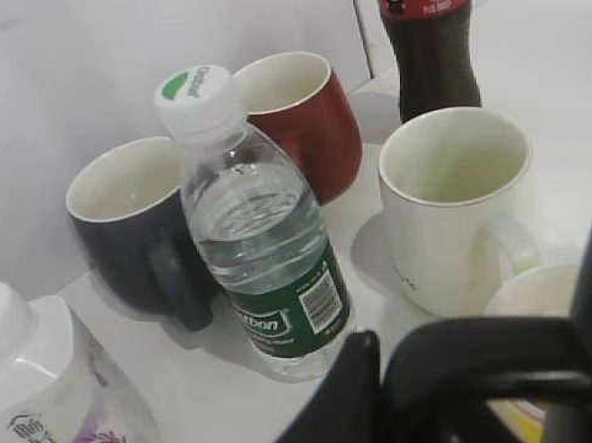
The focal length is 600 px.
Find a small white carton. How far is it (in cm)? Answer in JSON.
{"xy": [48, 422], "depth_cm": 25.1}
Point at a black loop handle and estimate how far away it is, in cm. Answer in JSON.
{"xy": [491, 353], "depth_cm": 8.7}
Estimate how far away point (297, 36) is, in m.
0.49
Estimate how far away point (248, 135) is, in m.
0.25
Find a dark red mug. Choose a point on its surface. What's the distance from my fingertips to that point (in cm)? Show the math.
Where the fingertips would meet: pixel (391, 375), depth: about 12.0 cm
Dark red mug: pixel (300, 113), depth: about 38.7 cm
Forward = object depth - fingertip depth = 38.7 - 12.0 = 26.7 cm
Right of the fingertips: about -5.3 cm
Down from the fingertips: about -9.7 cm
Straight-line distance = sqrt(forward^2 + right^2 + down^2) = sqrt(26.7^2 + (-5.3)^2 + (-9.7)^2) = 28.9 cm
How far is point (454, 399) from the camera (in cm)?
8.9
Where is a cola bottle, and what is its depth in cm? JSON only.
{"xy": [424, 15], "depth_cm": 37.1}
